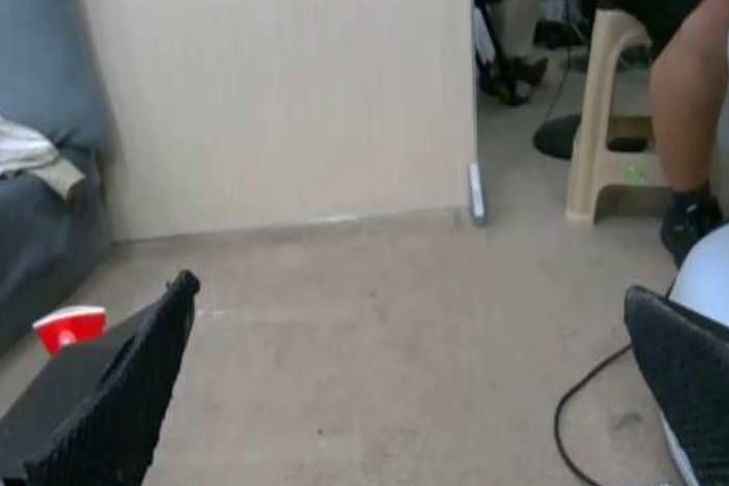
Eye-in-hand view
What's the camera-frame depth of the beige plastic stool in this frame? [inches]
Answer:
About 53.1 inches
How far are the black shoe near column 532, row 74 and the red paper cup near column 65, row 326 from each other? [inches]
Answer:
About 90.1 inches
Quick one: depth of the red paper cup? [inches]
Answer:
About 43.6 inches
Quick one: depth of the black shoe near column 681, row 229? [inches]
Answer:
About 45.1 inches
